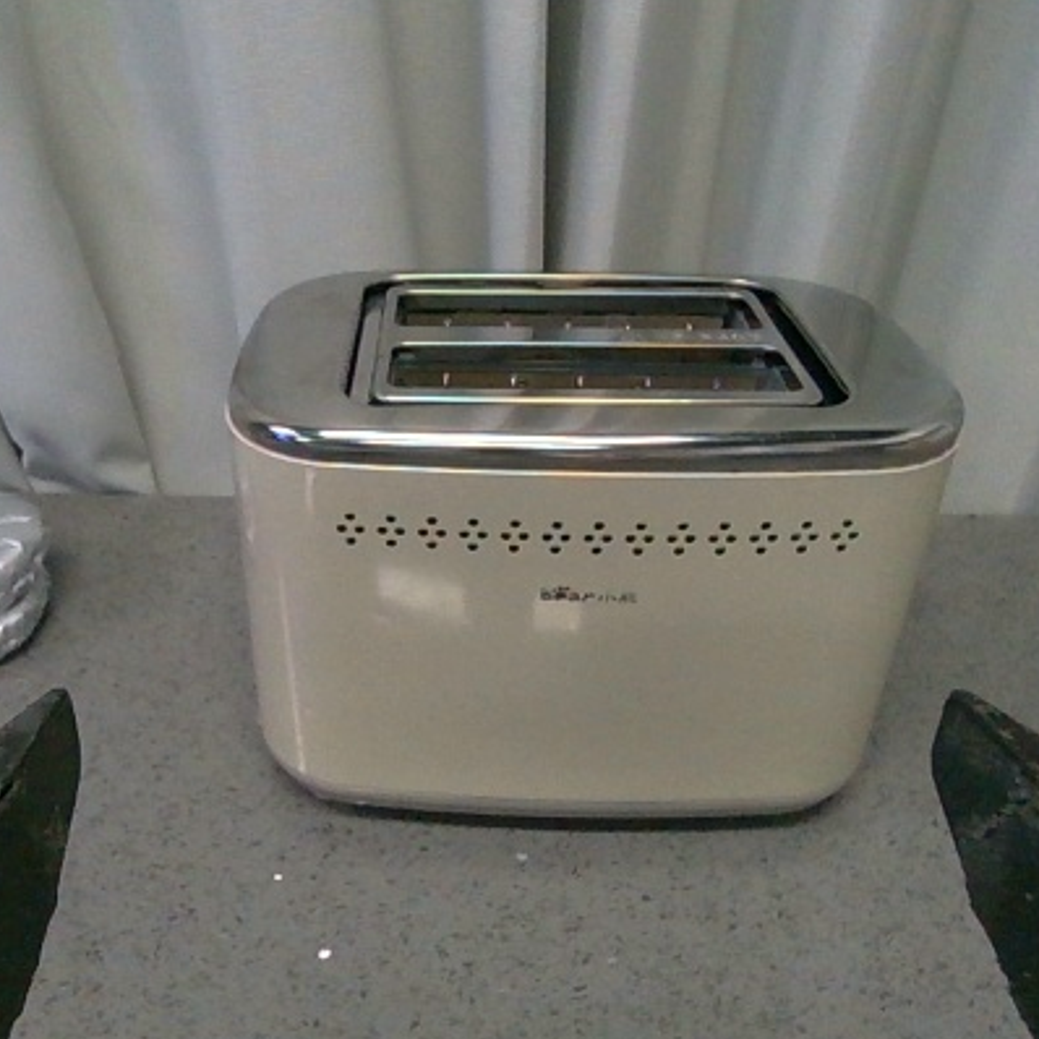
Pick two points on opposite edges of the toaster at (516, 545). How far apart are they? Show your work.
Physical span ≈ 23.3 cm
Endpoints: (244, 545), (925, 545)
Apparent span = 925 - 244 = 681 px
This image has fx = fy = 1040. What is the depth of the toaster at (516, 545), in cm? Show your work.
Depth = focal length · physical span / apparent span = 1040 · 23.3 / 681 = 35.6 cm
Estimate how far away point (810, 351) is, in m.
0.382
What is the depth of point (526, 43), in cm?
49.9
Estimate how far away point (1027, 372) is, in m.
0.572
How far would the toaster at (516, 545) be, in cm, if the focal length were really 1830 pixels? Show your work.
Depth = focal length · physical span / apparent span = 1830 · 23.3 / 681 = 62.6 cm
